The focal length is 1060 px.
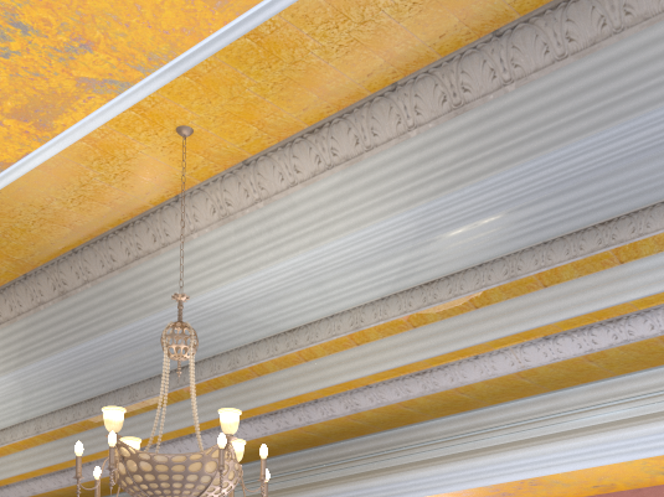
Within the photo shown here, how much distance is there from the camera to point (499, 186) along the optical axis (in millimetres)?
5705

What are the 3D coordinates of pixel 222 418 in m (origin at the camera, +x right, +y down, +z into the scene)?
(-0.54, 0.80, 5.23)

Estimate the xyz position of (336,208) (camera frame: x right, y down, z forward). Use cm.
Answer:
(3, -20, 620)

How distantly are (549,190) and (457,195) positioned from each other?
46cm

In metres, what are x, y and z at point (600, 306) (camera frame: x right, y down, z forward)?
(1.37, 0.29, 5.64)

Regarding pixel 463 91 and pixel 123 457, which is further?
pixel 463 91

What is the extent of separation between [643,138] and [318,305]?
7.42ft

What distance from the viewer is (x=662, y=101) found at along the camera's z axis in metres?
5.07

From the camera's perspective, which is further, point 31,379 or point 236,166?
point 31,379

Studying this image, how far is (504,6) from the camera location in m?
5.31

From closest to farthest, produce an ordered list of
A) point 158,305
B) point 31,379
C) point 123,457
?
point 123,457
point 158,305
point 31,379

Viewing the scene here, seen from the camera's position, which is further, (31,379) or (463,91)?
(31,379)

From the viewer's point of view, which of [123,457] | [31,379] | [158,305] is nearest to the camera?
[123,457]

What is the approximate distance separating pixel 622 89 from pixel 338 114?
153cm

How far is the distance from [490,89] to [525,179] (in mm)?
451

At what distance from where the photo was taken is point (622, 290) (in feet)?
18.3

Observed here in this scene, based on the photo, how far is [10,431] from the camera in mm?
8989

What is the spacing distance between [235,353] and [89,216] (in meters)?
1.24

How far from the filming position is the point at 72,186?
22.2 feet

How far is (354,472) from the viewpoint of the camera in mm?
7263

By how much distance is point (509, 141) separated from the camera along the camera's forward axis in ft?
18.1

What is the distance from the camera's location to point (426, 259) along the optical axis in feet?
20.4

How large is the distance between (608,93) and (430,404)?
2.36m
